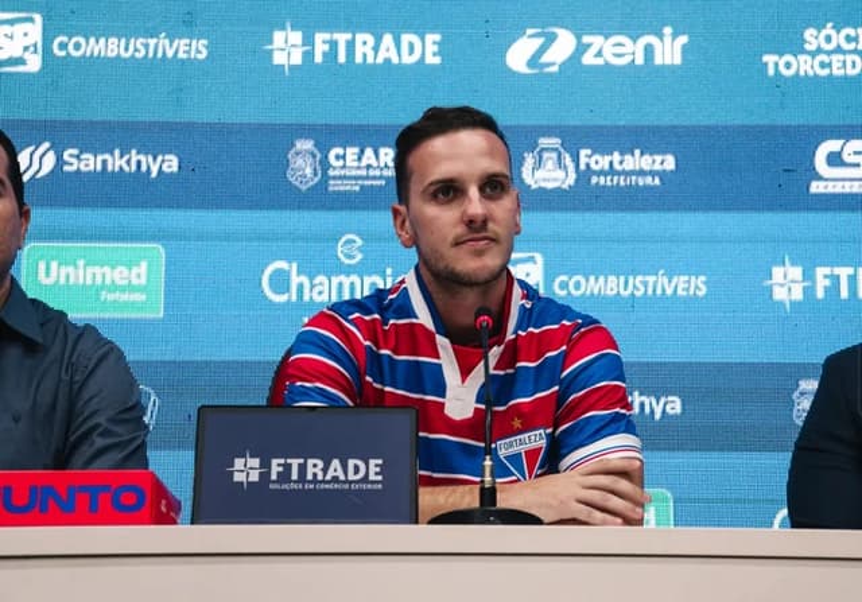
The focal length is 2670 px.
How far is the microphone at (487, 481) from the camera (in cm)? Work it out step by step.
Edges: (486, 309), (485, 524)
Real size across the line of sight ≈ 27.8 cm
Size in pixels = sqrt((486 - 485)^2 + (524 - 309)^2) = 215 px
Distance from the camera = focal length * real size / size in pixels = 2670 * 27.8 / 215 = 345.2 cm
